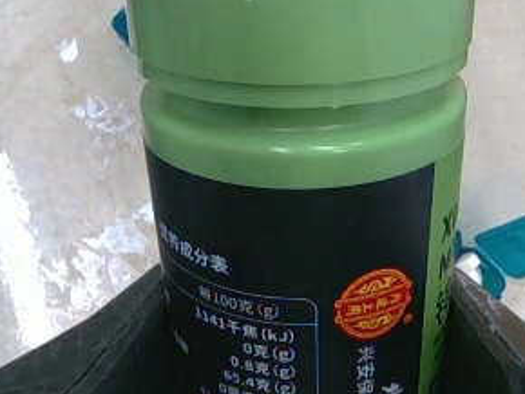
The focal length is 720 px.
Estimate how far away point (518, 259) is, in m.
0.304
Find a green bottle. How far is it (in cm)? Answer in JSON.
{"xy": [301, 239], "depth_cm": 9.5}
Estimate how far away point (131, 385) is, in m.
0.099
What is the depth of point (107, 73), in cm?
30.6
